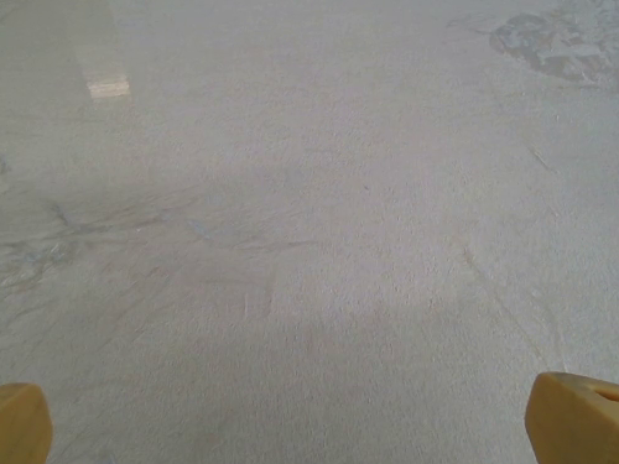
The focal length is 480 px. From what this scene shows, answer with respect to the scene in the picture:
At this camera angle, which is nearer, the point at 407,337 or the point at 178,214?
the point at 407,337

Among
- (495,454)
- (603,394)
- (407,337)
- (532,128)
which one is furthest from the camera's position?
(532,128)

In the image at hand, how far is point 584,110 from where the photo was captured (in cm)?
26.4

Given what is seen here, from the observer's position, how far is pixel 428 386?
16.7 cm

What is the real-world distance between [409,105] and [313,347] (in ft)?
0.489

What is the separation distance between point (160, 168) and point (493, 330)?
15.9 cm

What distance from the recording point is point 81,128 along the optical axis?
0.789 ft

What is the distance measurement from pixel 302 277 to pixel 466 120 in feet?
0.428

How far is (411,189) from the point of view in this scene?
0.223 m

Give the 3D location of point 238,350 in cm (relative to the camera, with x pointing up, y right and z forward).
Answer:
(-4.2, -2.5, 17.1)

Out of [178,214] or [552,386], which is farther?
[178,214]

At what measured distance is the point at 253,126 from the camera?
0.806 feet

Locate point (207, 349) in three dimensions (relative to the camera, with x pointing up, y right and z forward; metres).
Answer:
(-0.042, -0.036, 0.171)

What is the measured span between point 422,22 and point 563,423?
287 mm

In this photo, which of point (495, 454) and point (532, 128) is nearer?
point (495, 454)

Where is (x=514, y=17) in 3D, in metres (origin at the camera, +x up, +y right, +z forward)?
(0.142, 0.135, 0.323)

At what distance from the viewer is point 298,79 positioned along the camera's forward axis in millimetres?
272

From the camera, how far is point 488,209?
0.218m

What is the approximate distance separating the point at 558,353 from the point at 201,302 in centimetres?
13.1

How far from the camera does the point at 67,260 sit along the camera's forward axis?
0.625 ft

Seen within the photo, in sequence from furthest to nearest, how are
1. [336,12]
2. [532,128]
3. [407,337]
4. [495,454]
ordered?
[336,12] > [532,128] > [407,337] > [495,454]

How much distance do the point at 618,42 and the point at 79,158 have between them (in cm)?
32.5

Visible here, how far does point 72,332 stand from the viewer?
0.172 meters
